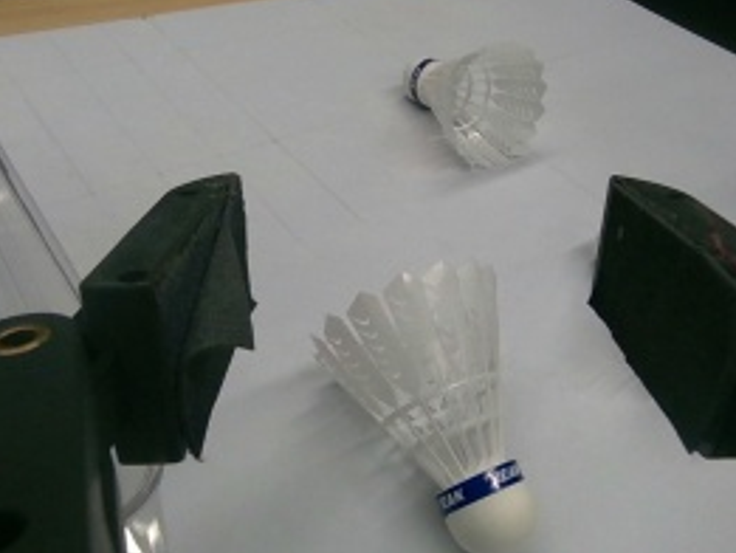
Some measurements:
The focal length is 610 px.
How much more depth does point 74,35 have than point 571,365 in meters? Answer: Roughly 0.120 m.
